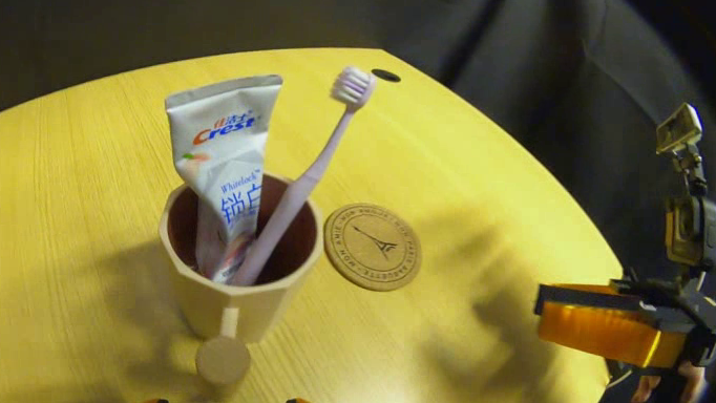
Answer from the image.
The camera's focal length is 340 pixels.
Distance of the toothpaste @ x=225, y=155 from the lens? approx. 12.7 cm
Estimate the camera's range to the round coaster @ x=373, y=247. approx. 29.9 cm
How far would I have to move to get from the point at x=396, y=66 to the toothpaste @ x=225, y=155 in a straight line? approx. 61.6 cm
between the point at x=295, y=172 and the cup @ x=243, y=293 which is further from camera the point at x=295, y=172
